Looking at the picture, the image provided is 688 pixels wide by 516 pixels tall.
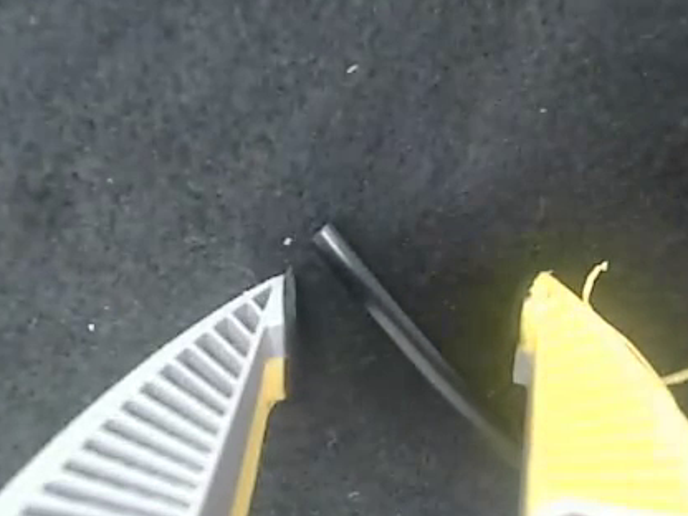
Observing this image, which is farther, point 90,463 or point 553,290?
point 553,290

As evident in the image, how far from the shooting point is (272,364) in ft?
0.356

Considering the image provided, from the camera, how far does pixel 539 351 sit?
10.2 centimetres

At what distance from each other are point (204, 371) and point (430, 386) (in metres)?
0.040

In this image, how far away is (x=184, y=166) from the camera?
4.41 inches

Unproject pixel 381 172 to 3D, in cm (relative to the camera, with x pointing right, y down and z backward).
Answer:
(0.6, -1.3, -11.2)

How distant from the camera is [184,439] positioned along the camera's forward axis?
91 millimetres

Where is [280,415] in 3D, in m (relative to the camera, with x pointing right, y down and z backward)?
(-0.010, 0.026, -0.127)

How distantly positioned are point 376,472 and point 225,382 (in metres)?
0.042

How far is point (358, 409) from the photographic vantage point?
0.411ft

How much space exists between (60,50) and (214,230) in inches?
1.33

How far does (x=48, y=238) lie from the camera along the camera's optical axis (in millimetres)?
117

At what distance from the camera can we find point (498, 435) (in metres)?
0.125

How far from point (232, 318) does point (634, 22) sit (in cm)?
7.1

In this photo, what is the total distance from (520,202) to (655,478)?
45 mm

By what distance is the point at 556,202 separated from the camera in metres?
0.112

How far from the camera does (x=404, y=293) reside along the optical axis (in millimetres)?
118

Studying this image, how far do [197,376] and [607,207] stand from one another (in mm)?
64

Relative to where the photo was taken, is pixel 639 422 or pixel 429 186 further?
pixel 429 186

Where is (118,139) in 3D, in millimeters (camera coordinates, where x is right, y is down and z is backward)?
(-33, -17, -111)
